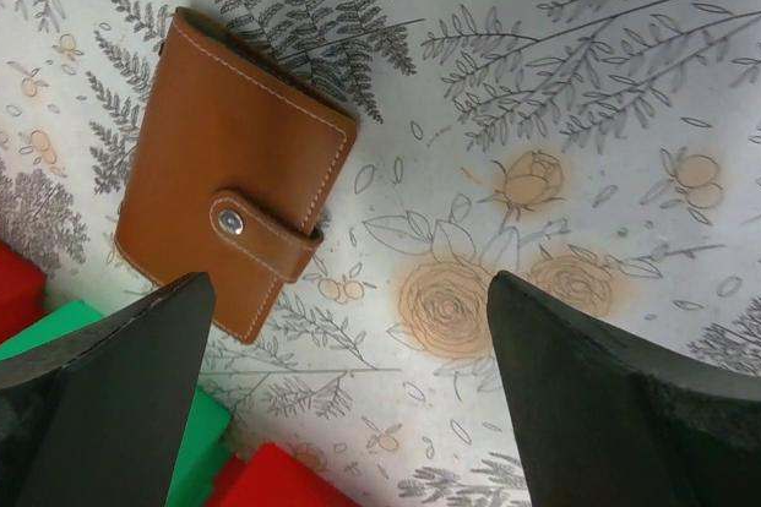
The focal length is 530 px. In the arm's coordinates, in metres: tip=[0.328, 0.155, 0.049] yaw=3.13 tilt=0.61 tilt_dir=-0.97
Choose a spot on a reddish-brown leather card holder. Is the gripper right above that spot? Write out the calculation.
Reddish-brown leather card holder: pixel (246, 138)
Going straight down, the gripper lands at: (397, 224)
Offset right in the image ≈ -0.045 m
Offset up in the image ≈ 0.032 m
Image right, in the arm's axes = (cos(yaw), sin(yaw)) = (cos(3.13), sin(3.13)) = (-1.000, 0.012)
Image up, in the arm's axes = (-sin(yaw), cos(yaw)) = (-0.012, -1.000)
Move = offset right · image right + offset up · image up = -0.045 · (-1.000, 0.012) + 0.032 · (-0.012, -1.000) = (0.045, -0.033) m
Goal = tip + move = (0.328, 0.155) + (0.045, -0.033) = (0.373, 0.122) m
Length of the move = √(0.045² + (-0.033)²) = 0.056 m
Lined up (within 0.02 m)? 0.056 ≥ 0.02, so no
